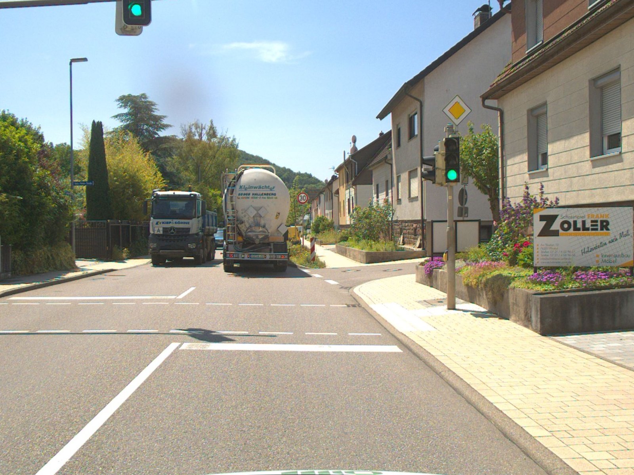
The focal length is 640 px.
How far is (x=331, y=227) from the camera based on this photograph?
7123 cm

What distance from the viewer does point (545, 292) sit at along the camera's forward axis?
386 inches

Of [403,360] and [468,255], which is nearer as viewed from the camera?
[403,360]

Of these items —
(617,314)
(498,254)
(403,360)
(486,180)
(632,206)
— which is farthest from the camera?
(486,180)

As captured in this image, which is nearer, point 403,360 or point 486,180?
point 403,360

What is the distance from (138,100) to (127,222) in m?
38.9

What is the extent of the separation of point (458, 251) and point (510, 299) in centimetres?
710

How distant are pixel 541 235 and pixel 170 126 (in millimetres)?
67992

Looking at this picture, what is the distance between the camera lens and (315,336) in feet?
31.8

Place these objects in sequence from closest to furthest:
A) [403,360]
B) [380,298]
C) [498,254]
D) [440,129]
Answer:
1. [403,360]
2. [498,254]
3. [380,298]
4. [440,129]

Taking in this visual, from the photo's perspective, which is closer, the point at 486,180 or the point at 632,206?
the point at 632,206

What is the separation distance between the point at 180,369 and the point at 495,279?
21.3 feet

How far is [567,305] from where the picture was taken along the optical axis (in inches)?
374

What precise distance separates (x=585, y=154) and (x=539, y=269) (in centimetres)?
349

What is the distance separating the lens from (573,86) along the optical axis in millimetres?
13875

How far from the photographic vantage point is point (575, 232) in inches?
412

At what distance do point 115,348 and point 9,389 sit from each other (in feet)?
7.25

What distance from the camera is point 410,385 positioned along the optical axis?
6.58m

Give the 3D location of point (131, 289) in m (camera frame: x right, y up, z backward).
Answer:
(-5.02, -1.35, -17.21)

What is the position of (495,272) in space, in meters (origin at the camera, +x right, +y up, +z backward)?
(3.29, -0.62, -11.90)

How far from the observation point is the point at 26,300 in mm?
14474

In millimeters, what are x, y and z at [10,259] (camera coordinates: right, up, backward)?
(-9378, -659, -19326)

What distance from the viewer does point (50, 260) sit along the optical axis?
2336 centimetres
